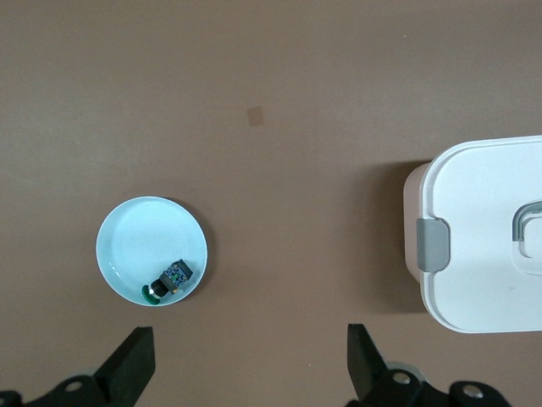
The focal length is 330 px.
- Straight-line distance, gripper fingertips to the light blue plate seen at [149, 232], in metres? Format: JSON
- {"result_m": 0.434}
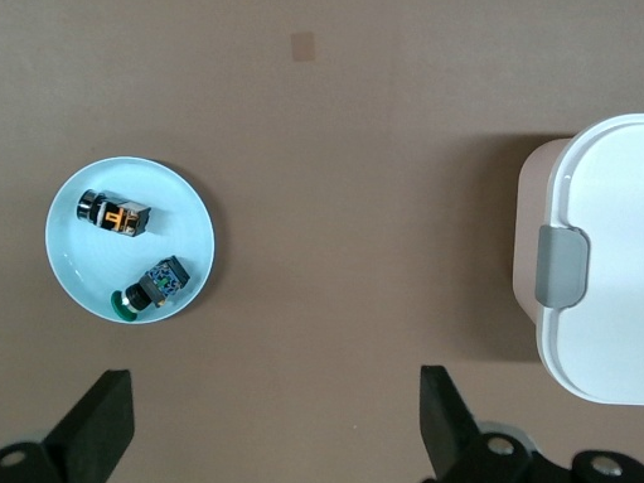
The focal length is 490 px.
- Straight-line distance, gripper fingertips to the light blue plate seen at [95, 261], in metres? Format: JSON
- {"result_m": 0.449}
